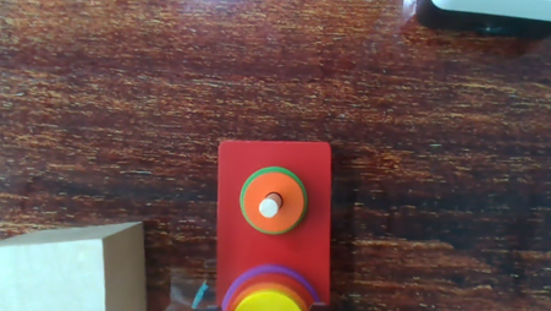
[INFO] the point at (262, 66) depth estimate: 300 mm
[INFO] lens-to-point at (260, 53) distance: 300 mm
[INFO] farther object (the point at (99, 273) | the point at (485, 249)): The point at (485, 249)
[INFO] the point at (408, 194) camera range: 295 mm
